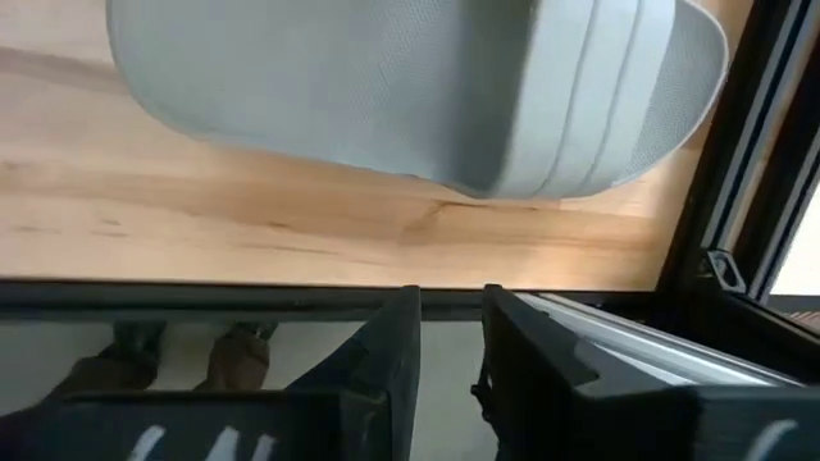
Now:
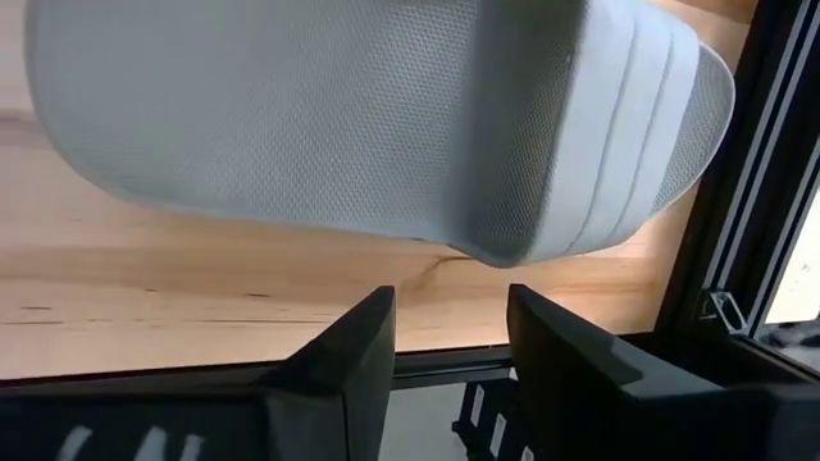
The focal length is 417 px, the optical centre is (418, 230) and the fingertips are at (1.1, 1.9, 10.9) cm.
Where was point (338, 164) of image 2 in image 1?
[345, 106]
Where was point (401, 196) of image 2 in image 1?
[397, 135]
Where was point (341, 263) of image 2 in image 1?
[353, 201]
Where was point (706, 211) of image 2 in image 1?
[708, 173]
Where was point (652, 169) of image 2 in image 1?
[628, 116]
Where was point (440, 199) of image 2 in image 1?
[430, 139]
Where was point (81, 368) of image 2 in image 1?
[144, 276]
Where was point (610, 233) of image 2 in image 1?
[584, 178]
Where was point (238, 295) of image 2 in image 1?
[264, 223]
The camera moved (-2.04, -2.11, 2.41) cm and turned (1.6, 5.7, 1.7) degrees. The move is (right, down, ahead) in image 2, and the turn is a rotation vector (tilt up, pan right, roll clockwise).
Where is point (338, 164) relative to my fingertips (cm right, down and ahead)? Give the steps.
In image 1: (345, 106)
Lens distortion: small
Corrected for the turn = (345, 106) rotated by (-1.6, -5.7, -1.7) degrees = (299, 119)
Shift in y = 119 - 164 = -45 px
Pixels from centre = 119 - 230 = -111 px
Depth = (focal length * move down - pixels from centre * move ahead) / shift = (417 * (-2.11) - (-111) * 2.41) / (-45) = (-879.87 - (-267.51)) / (-45) = -612.36 / (-45) = 13.6 cm
Right of the camera = (x - centre x) * depth / focal length = (338 - 418) * 13.6 / 417 = -2.6 cm
Down from the camera = (y - centre y) * depth / focal length = (164 - 230) * 13.6 / 417 = -2.2 cm
From the fingertips = (right, down, depth) - fingertips = (-2.6, -2.2, 13.6) - (1.1, 1.9, 10.9) = (-3.7, -4.1, 2.7) cm
Would the fingertips close on that exact spot? no
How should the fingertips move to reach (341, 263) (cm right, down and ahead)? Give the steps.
In image 1: (353, 201)
Lens distortion: small
Corrected for the turn = (353, 201) rotated by (-1.6, -5.7, -1.7) degrees = (309, 215)
Shift in y = 215 - 263 = -48 px
Pixels from centre = 215 - 230 = -15 px
Depth = (focal length * move down - pixels from centre * move ahead) / shift = (417 * (-2.11) - (-15) * 2.41) / (-48) = (-879.87 - (-36.15)) / (-48) = -843.72 / (-48) = 17.6 cm
Right of the camera = (x - centre x) * depth / focal length = (341 - 418) * 17.6 / 417 = -3.2 cm
Down from the camera = (y - centre y) * depth / focal length = (263 - 230) * 17.6 / 417 = 1.4 cm
From the fingertips = (right, down, depth) - fingertips = (-3.2, 1.4, 17.6) - (1.1, 1.9, 10.9) = (-4.3, -0.5, 6.7) cm
Would the fingertips close on that exact spot? no
